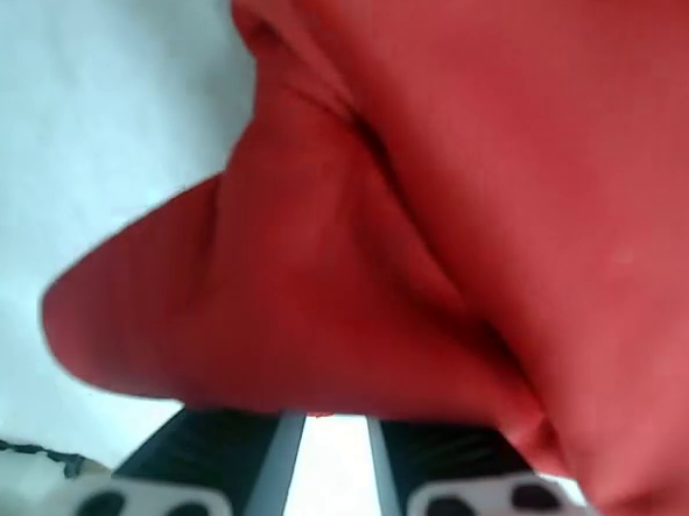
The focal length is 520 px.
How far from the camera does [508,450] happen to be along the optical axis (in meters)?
0.087

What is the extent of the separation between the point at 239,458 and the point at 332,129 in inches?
2.17

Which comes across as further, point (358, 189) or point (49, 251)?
point (49, 251)

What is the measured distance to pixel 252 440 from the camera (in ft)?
0.298

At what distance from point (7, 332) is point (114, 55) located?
0.098 meters

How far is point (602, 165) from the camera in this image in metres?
0.077

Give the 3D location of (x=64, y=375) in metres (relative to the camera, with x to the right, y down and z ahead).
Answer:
(-0.080, 0.034, 0.153)

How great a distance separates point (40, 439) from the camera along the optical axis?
184mm

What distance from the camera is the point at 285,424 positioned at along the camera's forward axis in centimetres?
10.0

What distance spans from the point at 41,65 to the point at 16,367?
103mm

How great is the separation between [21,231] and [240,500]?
0.080 metres

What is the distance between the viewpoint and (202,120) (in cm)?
8.8

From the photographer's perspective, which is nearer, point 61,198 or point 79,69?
point 79,69

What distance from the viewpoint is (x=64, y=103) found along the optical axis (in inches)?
3.70

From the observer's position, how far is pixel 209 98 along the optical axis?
0.086m

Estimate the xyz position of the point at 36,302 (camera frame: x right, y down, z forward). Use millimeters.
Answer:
(-76, 11, 134)

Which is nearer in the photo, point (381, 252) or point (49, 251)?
point (381, 252)

